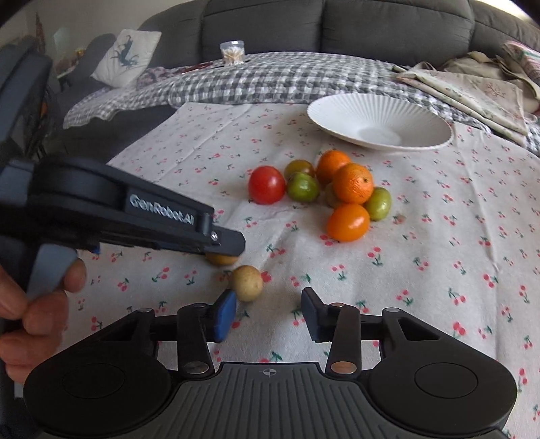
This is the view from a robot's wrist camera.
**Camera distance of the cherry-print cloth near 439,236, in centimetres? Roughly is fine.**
19 centimetres.

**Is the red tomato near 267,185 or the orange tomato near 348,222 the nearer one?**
The orange tomato.

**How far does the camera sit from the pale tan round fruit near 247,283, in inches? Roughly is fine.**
7 inches.

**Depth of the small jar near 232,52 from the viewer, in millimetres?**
608 millimetres.

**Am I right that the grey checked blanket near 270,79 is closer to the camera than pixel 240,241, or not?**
No.

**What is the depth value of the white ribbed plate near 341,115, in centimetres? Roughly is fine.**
36 centimetres.

